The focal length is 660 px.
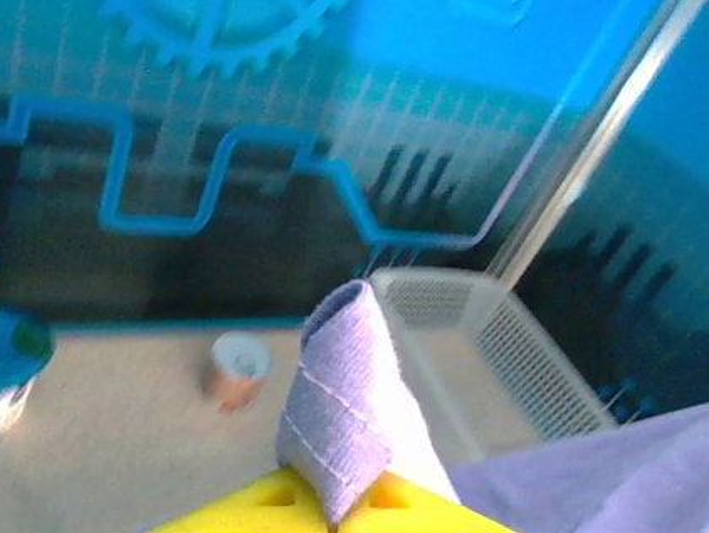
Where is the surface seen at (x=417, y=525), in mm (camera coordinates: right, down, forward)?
(7, 29, 72)

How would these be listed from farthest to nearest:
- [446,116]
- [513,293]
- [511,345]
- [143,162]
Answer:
[513,293] → [511,345] → [446,116] → [143,162]

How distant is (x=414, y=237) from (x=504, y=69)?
0.28m

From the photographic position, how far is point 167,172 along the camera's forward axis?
2.401 feet

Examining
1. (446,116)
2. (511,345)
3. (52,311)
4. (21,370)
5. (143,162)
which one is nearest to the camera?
(21,370)

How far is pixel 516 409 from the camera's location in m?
1.00

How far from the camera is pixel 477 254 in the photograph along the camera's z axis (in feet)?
3.58

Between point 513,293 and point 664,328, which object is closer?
point 664,328

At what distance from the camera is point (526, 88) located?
890mm

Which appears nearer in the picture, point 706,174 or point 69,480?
point 69,480

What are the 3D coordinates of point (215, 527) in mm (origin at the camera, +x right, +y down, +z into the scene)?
(-15, 29, 71)

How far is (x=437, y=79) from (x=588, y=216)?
1.162 feet

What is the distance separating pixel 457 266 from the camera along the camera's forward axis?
3.572 feet

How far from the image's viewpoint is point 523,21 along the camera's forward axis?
814 millimetres

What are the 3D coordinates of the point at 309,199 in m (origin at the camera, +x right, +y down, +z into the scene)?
(-0.059, -0.088, 0.854)

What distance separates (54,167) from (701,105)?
801 millimetres

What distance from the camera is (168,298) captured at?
2.798ft

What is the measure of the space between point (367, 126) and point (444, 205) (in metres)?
0.21

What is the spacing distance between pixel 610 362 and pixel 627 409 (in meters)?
0.07

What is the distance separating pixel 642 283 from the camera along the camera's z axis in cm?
93.4

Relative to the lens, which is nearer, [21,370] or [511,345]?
[21,370]

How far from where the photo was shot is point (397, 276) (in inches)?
38.67

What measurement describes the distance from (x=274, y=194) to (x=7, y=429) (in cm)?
40.1
